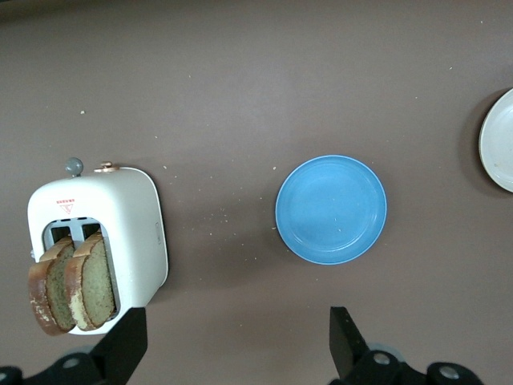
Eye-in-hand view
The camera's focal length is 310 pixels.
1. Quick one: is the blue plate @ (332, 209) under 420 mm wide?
yes
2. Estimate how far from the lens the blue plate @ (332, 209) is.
567 mm
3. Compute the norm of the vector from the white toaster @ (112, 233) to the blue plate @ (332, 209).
364 mm
